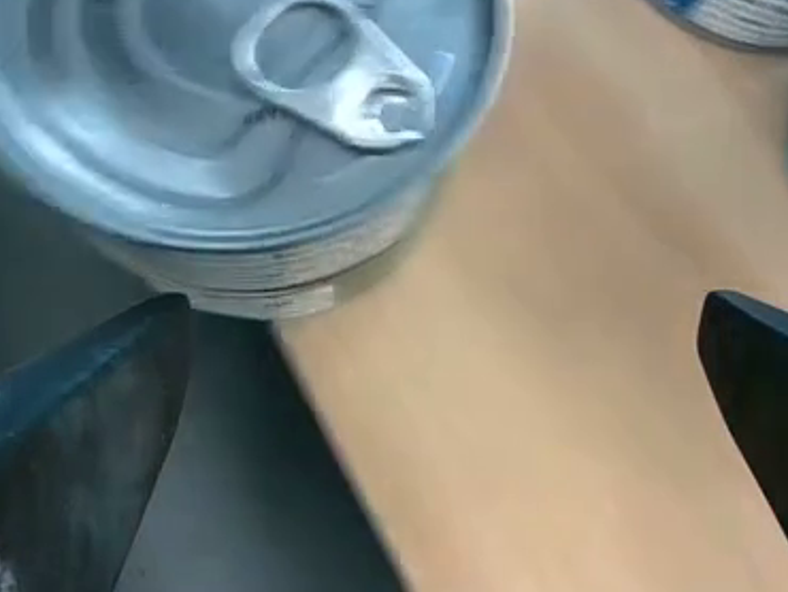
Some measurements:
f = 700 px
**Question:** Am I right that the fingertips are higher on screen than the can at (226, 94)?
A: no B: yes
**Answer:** A

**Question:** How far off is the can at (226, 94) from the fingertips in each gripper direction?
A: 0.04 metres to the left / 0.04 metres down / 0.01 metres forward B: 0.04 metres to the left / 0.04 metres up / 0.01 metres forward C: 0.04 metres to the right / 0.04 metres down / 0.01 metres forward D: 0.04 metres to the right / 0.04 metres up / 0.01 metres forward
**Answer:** B

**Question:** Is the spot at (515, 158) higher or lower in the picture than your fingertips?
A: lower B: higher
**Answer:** B

